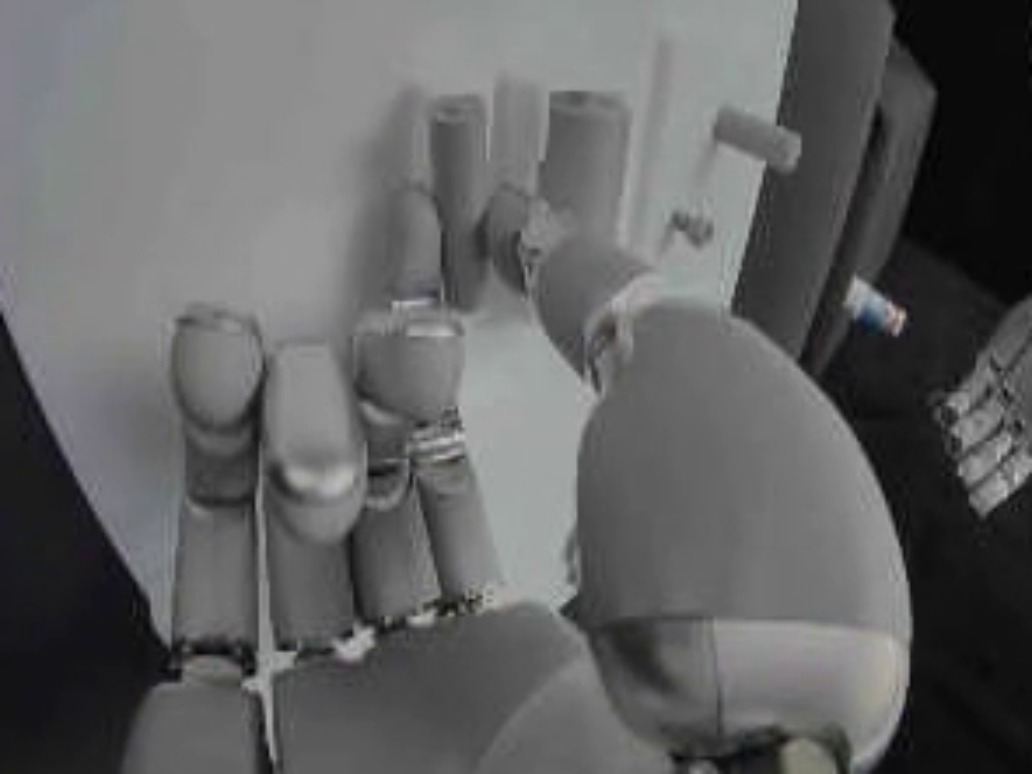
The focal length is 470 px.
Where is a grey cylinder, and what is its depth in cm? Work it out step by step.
Pixel: (582, 176)
Endpoints: (545, 156), (625, 168)
Size in pixels = √((625 − 545)² + (168 − 156)²) = 81 px
Actual size ≈ 2.5 cm
Distance from the camera = focal length × actual size / size in pixels = 470 × 2.5 / 81 = 14.5 cm
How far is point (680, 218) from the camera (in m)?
0.216
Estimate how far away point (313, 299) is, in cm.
12.7
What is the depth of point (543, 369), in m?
0.210
